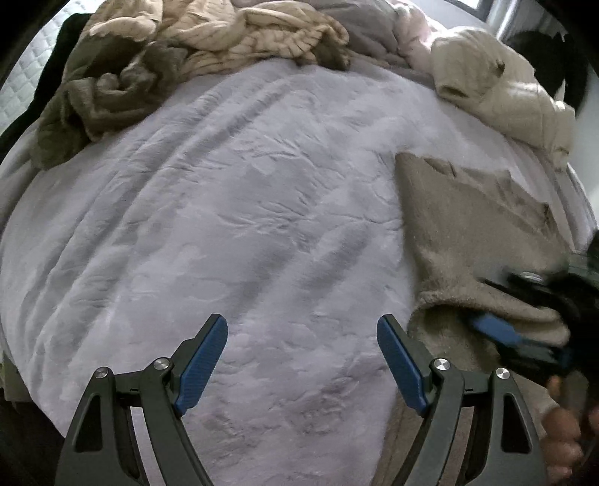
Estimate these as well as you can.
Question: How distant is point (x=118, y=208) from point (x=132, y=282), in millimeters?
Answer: 89 mm

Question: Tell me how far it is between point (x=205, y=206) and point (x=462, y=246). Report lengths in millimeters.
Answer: 233 mm

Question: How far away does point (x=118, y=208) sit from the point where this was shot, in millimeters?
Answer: 182 mm

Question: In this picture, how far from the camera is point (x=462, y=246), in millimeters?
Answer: 173 mm

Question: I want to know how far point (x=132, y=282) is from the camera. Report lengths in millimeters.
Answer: 157 mm

